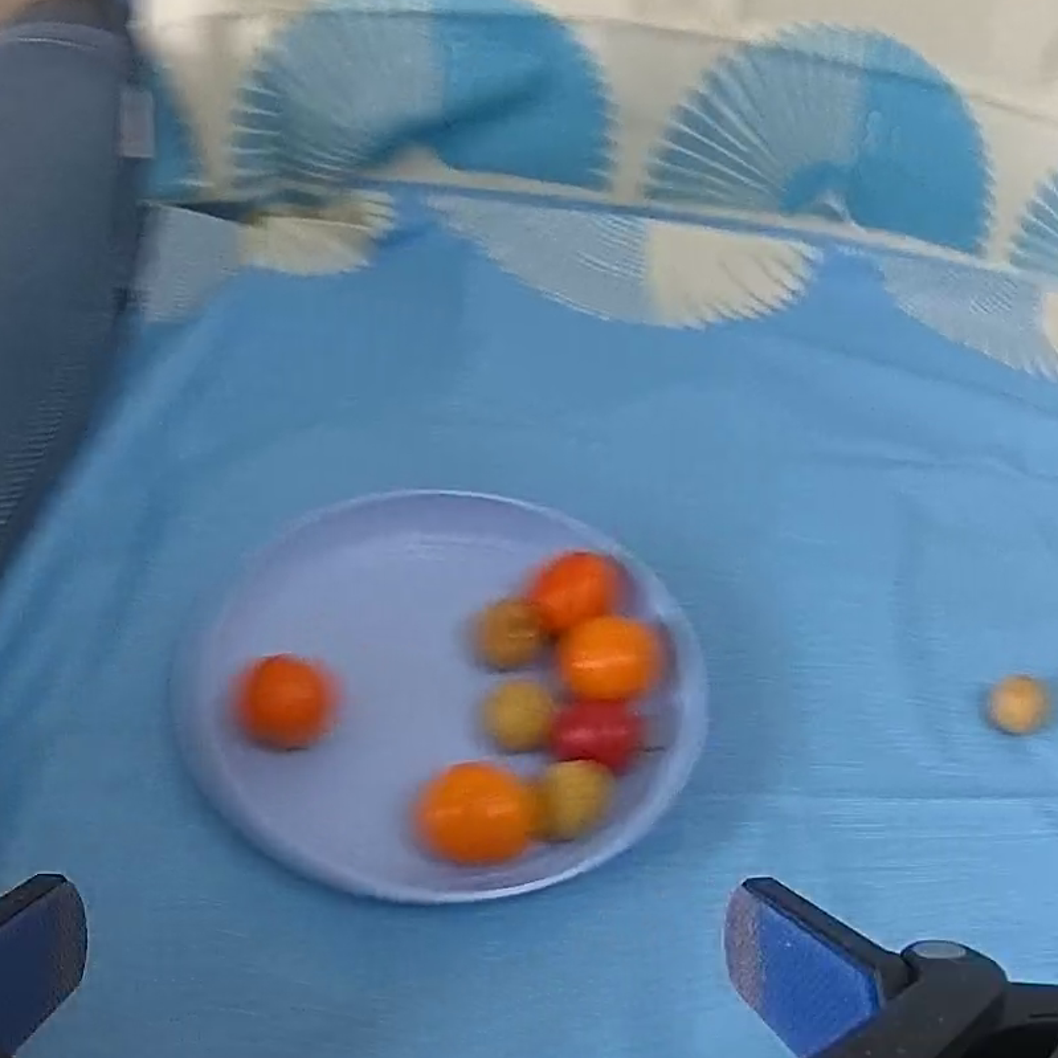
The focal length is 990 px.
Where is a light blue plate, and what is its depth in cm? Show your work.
Location: (376, 591)
Edges: (175, 697), (705, 697)
Span in the image = 705 - 175 = 530 px
True span ≈ 19.8 cm
Depth = focal length * true span / span in the image = 990 * 19.8 / 530 = 37.0 cm
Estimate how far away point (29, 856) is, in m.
0.339
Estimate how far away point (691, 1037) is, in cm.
29.9
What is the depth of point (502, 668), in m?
0.386
